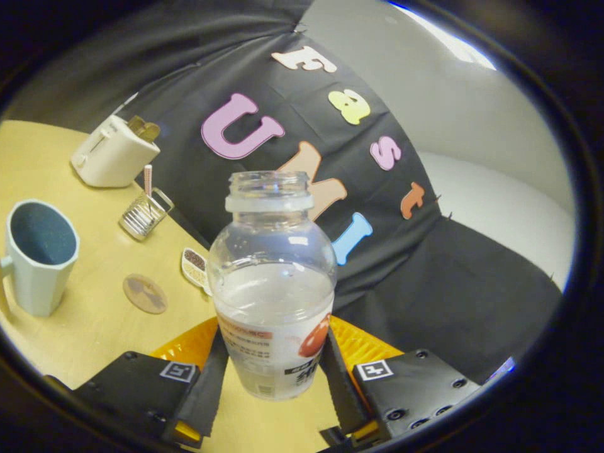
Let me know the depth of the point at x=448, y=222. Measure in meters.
1.209

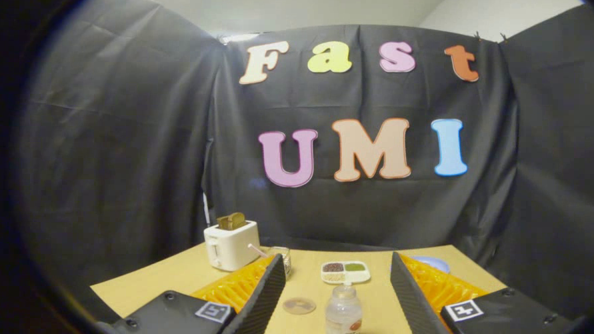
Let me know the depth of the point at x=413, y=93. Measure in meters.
0.857

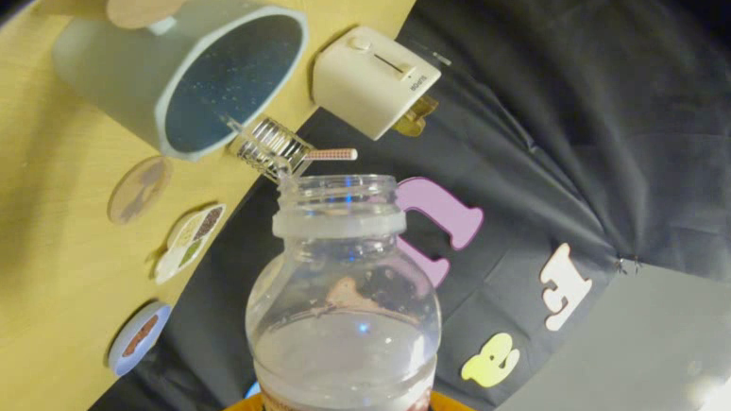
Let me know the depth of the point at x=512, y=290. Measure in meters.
0.950

